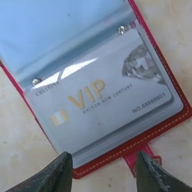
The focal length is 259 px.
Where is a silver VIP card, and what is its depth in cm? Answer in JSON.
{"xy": [102, 98], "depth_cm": 17.6}
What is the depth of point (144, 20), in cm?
18.2
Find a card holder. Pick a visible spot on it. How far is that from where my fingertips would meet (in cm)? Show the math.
Where the fingertips would meet: pixel (103, 157), depth ≈ 14.9 cm
Card holder: pixel (55, 36), depth ≈ 17.5 cm
Ahead = object depth − fingertip depth = 17.5 − 14.9 = 2.6 cm
Right of the fingertips ≈ -3.4 cm
Down from the fingertips ≈ -7.8 cm
Total distance = √(ahead² + right² + down²) = √(2.6² + (-3.4)² + (-7.8)²) = 8.9 cm
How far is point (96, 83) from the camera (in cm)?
17.5
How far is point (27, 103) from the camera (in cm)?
19.2
